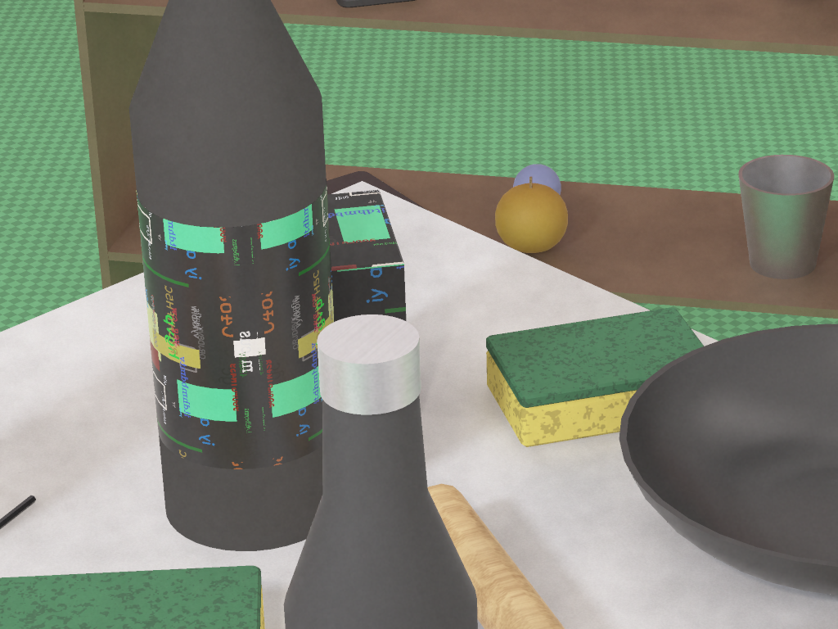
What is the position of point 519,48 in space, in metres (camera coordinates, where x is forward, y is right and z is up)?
(3.326, 0.126, 0.334)

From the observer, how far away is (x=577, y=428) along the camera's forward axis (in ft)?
3.820

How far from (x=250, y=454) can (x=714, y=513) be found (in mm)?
194

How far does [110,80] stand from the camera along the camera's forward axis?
90.31 inches

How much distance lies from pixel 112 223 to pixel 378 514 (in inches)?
61.85

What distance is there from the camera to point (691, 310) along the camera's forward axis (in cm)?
270.3

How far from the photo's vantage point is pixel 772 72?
10.612 ft

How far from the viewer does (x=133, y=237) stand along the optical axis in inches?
92.39

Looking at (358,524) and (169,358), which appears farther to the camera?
(169,358)

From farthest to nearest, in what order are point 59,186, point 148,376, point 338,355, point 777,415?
point 59,186, point 148,376, point 777,415, point 338,355

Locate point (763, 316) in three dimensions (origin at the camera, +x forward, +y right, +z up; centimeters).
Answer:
(268.8, 35.0, -0.2)

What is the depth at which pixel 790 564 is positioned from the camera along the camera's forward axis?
3.300 feet

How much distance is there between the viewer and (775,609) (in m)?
1.050

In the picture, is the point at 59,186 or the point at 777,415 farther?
the point at 59,186

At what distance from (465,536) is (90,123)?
1.271 m

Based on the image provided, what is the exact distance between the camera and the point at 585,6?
7.115ft

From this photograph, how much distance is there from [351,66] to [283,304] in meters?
2.263

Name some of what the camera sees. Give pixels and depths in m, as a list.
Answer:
- sponge (580,372): 1.168 m
